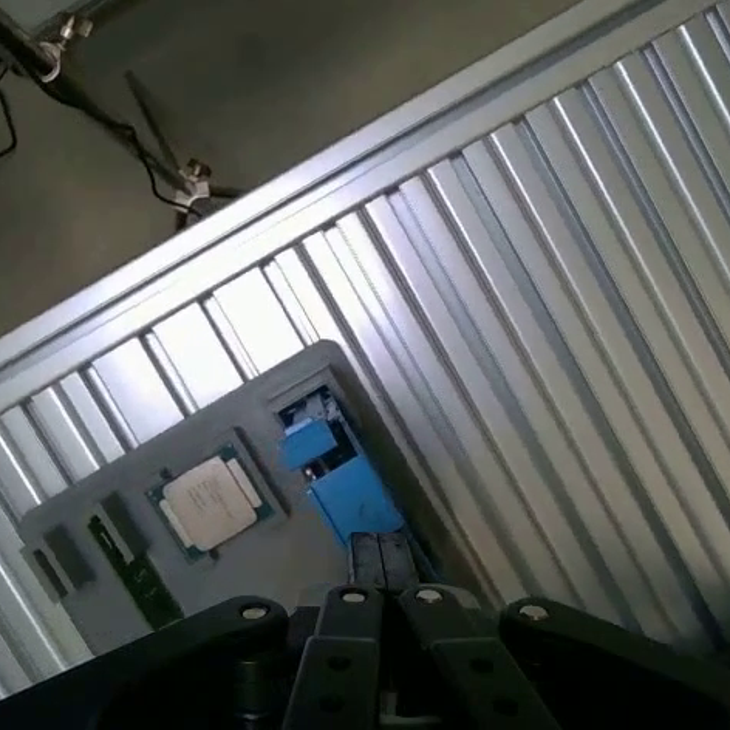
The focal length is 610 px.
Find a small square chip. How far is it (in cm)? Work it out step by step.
Location: (208, 501)
Edge pixels: (173, 526), (249, 479)
Size in pixels = √((249 − 173)² + (526 − 479)²) = 89 px
Real size ≈ 4.9 cm
Distance from the camera = focal length × real size / size in pixels = 610 × 4.9 / 89 = 33.6 cm
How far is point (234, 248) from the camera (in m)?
0.339
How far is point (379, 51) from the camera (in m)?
1.125
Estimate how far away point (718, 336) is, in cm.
34.3
